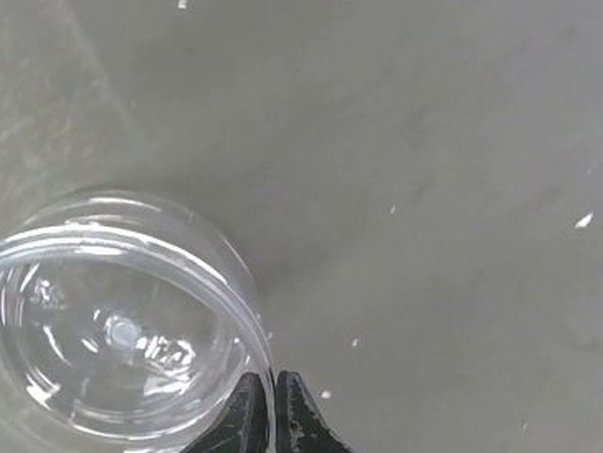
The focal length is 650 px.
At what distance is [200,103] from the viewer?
191 millimetres

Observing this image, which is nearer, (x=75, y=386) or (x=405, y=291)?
(x=75, y=386)

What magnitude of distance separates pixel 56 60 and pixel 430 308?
138 millimetres

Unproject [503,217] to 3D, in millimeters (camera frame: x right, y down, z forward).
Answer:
(67, -3, 218)

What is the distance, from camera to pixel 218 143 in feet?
0.637

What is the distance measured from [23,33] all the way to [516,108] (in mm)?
148

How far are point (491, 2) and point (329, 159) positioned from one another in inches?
2.66

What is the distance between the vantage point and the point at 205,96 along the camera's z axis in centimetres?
19.1

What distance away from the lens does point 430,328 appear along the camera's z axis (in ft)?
0.725

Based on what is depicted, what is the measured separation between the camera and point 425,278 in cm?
21.7

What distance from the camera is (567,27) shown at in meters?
0.210

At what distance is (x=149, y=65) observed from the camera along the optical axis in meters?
0.186

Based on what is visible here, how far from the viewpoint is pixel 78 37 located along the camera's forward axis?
18.1cm

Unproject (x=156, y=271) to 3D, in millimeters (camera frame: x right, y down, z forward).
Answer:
(-42, 13, 185)

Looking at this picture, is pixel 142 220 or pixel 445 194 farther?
pixel 445 194

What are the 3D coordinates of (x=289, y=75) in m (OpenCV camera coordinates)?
(-0.003, -0.044, 0.195)

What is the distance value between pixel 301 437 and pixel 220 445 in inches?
0.52

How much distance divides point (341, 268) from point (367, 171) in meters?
0.032

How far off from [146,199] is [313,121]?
0.055 metres

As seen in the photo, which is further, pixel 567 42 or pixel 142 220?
pixel 567 42

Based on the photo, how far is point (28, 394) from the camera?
195 millimetres
